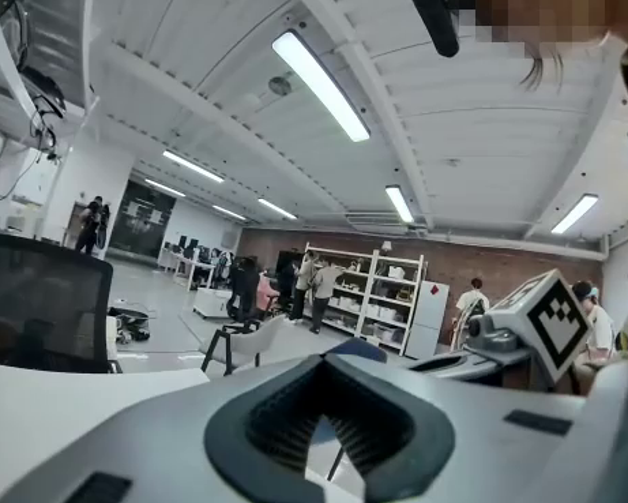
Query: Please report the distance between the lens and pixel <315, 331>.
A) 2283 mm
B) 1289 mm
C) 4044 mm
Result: C
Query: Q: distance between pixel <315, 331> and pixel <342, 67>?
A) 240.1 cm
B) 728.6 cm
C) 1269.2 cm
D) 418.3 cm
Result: D
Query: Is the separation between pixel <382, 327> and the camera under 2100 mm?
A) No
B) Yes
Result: A
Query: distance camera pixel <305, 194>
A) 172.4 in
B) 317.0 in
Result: A
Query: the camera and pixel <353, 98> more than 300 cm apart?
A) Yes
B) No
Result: B
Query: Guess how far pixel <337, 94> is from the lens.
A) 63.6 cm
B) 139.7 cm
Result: B
